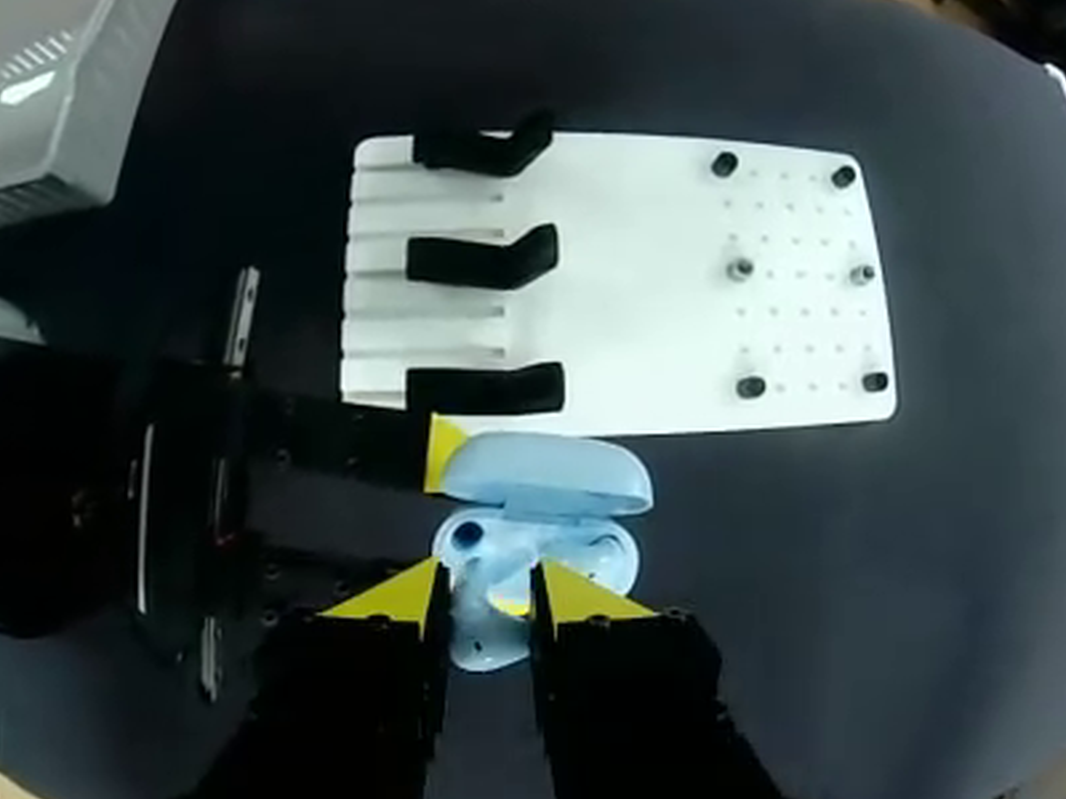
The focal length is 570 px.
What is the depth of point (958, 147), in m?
0.294
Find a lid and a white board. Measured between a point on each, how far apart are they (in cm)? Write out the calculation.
Lid: pixel (555, 475), depth ≈ 12.3 cm
White board: pixel (648, 326), depth ≈ 27.0 cm
Offset across the image ≈ 7.2 cm
Depth offset = 27.0 - 12.3 = 14.7 cm
Distance = √(offset across the image² + depth offset²) = √(7.2² + 14.7²) = 16.4 cm
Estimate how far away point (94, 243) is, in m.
0.281
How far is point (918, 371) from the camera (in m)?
0.271
